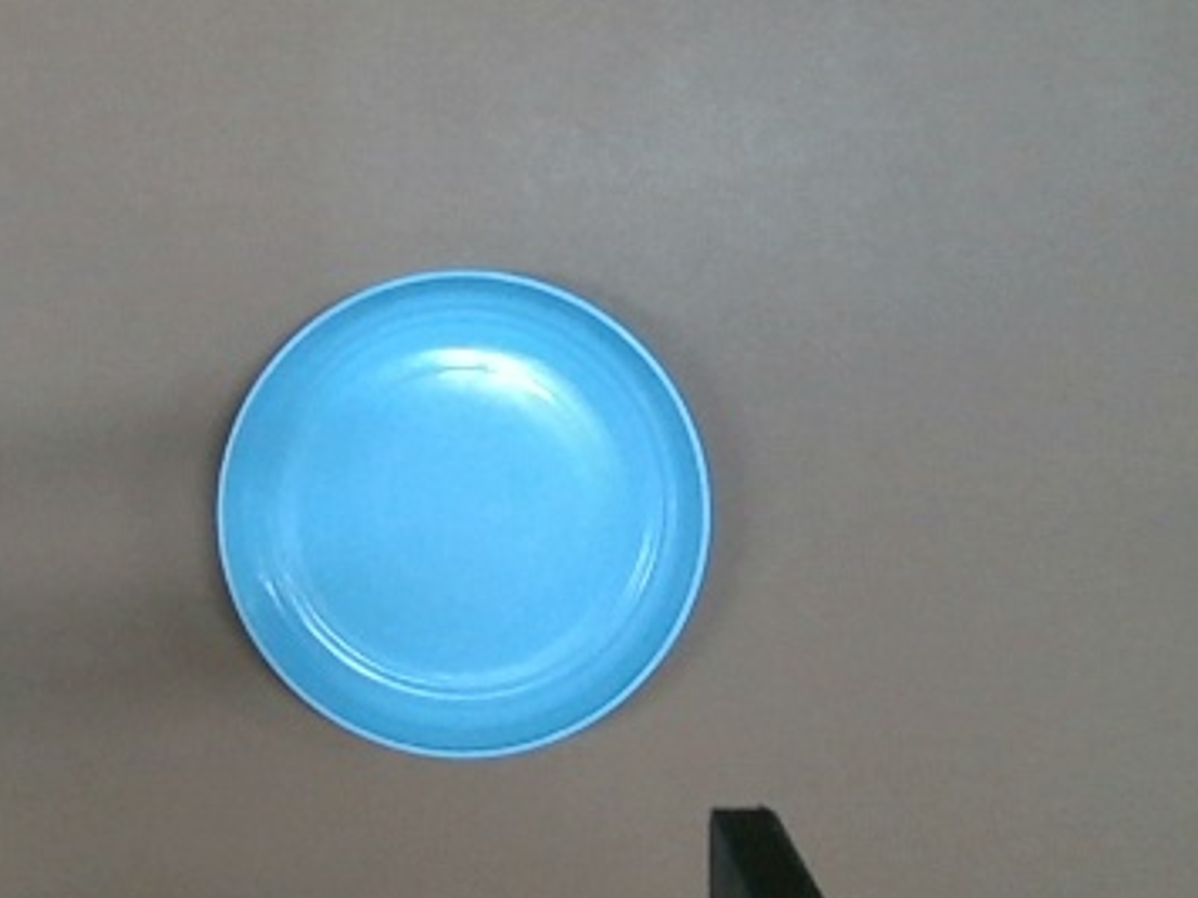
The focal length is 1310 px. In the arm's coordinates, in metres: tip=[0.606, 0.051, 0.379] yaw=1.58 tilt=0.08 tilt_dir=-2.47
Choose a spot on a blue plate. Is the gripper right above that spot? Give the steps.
Blue plate: at (462, 485)
Where the gripper would land: (440, 457)
Gap right in the picture ≈ 0.009 m
Gap up in the picture ≈ -0.012 m
Picture right, in the arm's axes = (cos(yaw), sin(yaw)) = (cos(1.58), sin(1.58)) = (-0.009, 1.000)
Picture up, in the arm's axes = (-sin(yaw), cos(yaw)) = (-1.000, -0.009)
Move = gap right × picture right + gap up × picture up = 0.009 × (-0.009, 1.000) + (-0.012) × (-1.000, -0.009) = (0.012, 0.009) m
New position = tip + move = (0.606, 0.051) + (0.012, 0.009) = (0.618, 0.060) m
Distance to move = √(0.012² + 0.009²) = 0.015 m
Lined up (within 0.02 m)? 0.015 < 0.02, so yes
